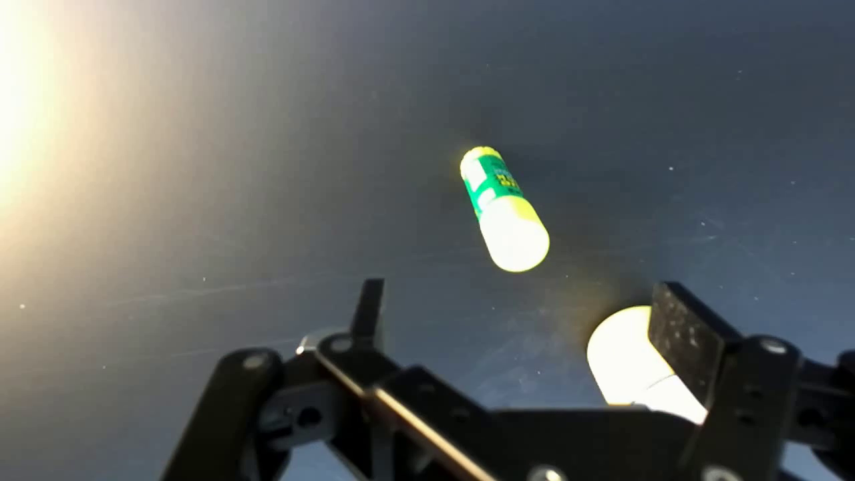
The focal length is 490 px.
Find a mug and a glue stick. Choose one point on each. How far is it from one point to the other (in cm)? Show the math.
Mug: pixel (630, 357), depth: about 38.3 cm
Glue stick: pixel (502, 204), depth: about 27.4 cm
Difference across the image: about 16.1 cm
Depth difference = 38.3 - 27.4 = 10.9 cm
Distance = sqrt(difference across the image^2 + depth difference^2) = sqrt(16.1^2 + 10.9^2) = 19.4 cm
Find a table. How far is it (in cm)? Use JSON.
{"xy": [266, 147], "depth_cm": 33.5}
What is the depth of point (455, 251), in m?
0.387
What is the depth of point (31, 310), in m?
0.384
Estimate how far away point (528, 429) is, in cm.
8.7
